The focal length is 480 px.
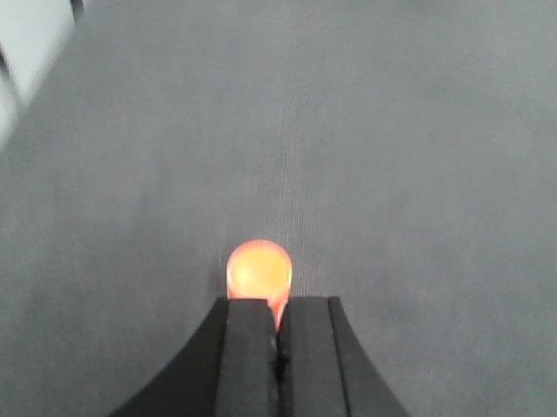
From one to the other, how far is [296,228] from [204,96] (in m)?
0.201

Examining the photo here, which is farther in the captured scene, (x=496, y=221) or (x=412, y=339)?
(x=496, y=221)

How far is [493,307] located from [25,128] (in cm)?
48.3

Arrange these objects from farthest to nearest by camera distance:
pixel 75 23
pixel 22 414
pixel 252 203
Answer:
1. pixel 75 23
2. pixel 252 203
3. pixel 22 414

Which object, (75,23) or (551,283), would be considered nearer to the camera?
(551,283)

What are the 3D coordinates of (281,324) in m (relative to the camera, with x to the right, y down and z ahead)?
(0.001, 0.025, 0.104)

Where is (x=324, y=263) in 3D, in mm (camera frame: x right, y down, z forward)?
(40, 48, 424)

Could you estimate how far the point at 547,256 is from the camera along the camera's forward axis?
44.1 centimetres

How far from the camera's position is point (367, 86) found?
562mm

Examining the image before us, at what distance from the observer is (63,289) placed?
399 millimetres

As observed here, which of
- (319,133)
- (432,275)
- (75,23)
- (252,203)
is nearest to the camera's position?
(432,275)

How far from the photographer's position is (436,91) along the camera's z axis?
1.843 feet

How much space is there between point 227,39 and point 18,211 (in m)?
0.320

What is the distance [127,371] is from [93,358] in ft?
0.094

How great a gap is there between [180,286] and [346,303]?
13.8cm

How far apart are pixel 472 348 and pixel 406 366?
0.056 metres

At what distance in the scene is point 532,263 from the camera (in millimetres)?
436

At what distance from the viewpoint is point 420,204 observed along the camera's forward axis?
0.468 metres

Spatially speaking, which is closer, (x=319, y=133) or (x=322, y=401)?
(x=322, y=401)

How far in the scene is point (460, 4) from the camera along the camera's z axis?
669mm

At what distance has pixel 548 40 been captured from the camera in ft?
2.063

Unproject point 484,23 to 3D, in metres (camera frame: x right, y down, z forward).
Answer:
(0.274, -0.247, 0.646)

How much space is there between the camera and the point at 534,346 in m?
0.392
